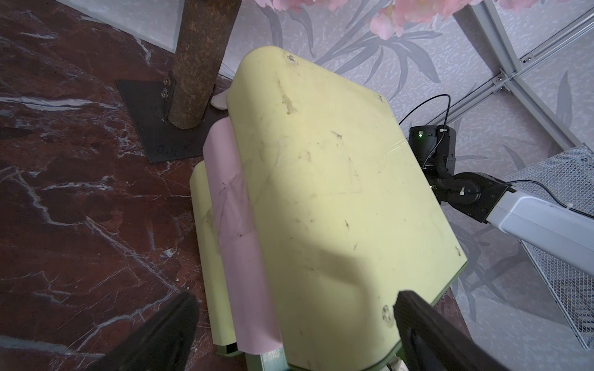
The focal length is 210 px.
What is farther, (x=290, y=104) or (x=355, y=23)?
(x=355, y=23)

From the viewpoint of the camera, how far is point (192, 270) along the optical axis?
0.867ft

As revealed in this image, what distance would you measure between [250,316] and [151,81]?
0.376 m

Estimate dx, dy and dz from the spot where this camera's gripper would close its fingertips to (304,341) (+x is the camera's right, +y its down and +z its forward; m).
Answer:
(0.004, 0.027, 0.014)

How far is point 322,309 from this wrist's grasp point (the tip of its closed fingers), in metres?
0.018

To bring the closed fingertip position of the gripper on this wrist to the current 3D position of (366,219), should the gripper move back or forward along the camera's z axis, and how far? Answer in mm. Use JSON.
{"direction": "forward", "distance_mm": 36}

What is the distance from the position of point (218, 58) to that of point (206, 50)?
0.019 m

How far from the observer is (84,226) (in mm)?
225

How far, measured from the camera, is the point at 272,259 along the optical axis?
0.129m

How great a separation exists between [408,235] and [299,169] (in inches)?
3.76

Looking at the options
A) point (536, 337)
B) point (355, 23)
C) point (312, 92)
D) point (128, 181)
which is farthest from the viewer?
point (536, 337)

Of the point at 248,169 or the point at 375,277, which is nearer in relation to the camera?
the point at 375,277

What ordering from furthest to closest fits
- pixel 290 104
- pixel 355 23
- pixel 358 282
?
pixel 355 23 > pixel 290 104 > pixel 358 282

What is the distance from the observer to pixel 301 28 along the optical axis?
44.5 cm

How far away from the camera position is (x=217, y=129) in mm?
200

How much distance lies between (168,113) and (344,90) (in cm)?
27.3

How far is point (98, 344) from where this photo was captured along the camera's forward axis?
0.640 feet

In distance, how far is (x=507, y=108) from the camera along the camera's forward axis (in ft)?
2.048

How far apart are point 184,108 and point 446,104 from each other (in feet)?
2.660

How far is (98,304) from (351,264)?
0.255m

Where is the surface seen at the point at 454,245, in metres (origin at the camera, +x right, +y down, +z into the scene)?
(0.150, 0.054, 0.197)

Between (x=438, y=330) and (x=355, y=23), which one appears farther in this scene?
(x=355, y=23)

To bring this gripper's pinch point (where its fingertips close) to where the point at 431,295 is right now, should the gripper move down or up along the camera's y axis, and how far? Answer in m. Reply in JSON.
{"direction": "down", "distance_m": 0.019}

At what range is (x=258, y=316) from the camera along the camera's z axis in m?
0.153

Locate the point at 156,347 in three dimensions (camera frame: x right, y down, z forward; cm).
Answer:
(-4.7, 5.1, 6.9)

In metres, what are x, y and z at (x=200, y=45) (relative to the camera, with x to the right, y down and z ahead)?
(-0.108, -0.148, 0.236)

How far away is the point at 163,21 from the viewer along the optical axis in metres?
0.393
